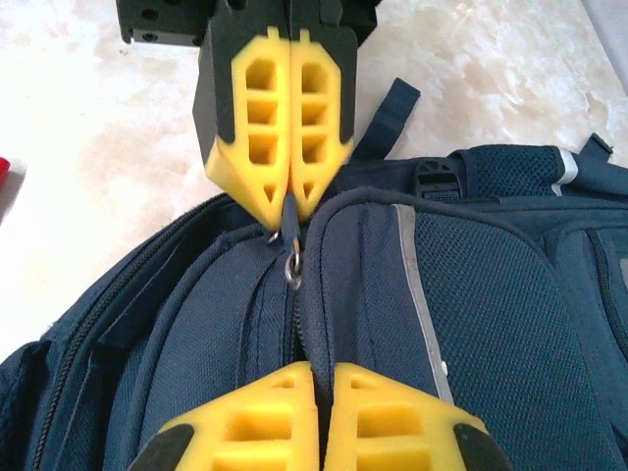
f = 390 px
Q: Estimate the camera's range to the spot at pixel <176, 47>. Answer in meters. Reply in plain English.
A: In camera coordinates, the spot at pixel <176, 47> has a depth of 0.282 meters.
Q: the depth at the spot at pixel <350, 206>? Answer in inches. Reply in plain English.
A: Looking through the camera, the spot at pixel <350, 206> is about 5.1 inches away.
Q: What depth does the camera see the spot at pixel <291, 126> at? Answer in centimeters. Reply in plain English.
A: The spot at pixel <291, 126> has a depth from the camera of 13.4 centimeters.
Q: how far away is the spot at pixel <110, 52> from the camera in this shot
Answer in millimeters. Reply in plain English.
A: The camera sees the spot at pixel <110, 52> at a depth of 265 millimeters.
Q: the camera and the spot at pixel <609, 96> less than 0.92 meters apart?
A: Yes.
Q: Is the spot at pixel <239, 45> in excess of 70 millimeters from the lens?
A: Yes.
